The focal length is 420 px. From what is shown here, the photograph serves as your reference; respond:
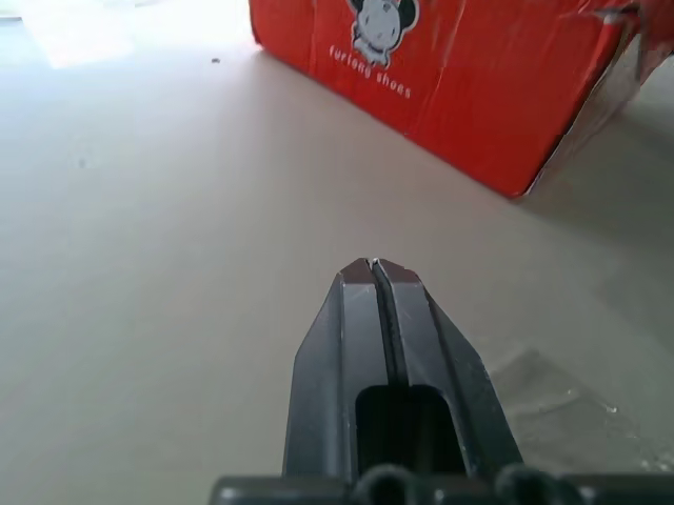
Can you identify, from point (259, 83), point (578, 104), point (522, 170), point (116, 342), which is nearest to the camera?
point (116, 342)

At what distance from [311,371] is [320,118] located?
0.671ft

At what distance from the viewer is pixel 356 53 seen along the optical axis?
0.237m

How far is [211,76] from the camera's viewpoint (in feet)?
0.864

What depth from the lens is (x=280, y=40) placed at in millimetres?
274

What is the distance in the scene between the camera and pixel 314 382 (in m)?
0.064

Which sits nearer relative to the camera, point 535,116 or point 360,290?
point 360,290

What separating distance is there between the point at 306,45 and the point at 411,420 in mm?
255

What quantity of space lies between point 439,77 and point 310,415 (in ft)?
0.642

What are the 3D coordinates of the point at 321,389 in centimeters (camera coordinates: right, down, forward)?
(-0.2, 2.0, 6.2)

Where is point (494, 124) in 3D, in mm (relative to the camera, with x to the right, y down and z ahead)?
(77, -64, 201)

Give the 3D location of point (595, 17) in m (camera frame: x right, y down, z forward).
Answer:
(0.098, -0.091, 0.156)

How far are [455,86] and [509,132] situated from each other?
1.38 inches

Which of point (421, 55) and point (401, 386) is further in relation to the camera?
point (421, 55)

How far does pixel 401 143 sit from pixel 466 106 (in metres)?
0.042

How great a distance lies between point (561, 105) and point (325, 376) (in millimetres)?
172

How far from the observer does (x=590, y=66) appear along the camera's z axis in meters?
0.164

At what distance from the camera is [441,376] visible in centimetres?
6.2

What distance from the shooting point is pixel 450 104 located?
21.2 cm

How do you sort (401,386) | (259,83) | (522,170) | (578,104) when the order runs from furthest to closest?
(259,83)
(522,170)
(578,104)
(401,386)

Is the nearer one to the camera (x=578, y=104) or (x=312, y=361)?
(x=312, y=361)

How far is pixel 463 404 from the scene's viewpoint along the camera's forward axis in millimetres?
60

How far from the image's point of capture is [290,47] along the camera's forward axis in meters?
0.272
